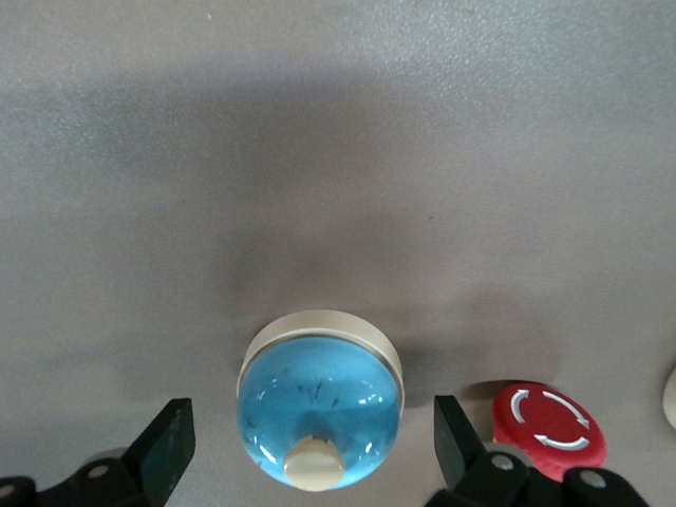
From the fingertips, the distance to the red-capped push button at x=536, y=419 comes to 3.3 inches.
